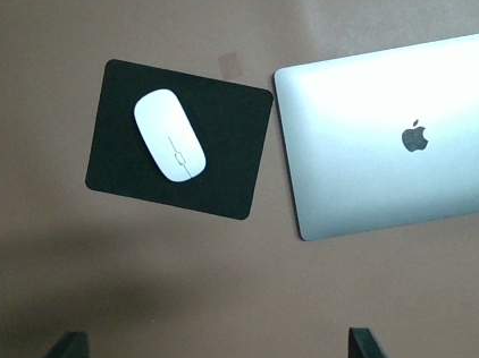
Operator question: how far should I jog the arm left/right and up/down to center on the silver-grey laptop?
(A) 21.6 centimetres to the left / 8.0 centimetres up (B) 21.6 centimetres to the right / 8.0 centimetres down (C) 21.6 centimetres to the right / 8.0 centimetres up (D) 21.6 centimetres to the left / 8.0 centimetres down

C

Tell me whether the jaws would still fall short of the silver-grey laptop once pushed 15 centimetres along their axis.
(A) Yes (B) No

A

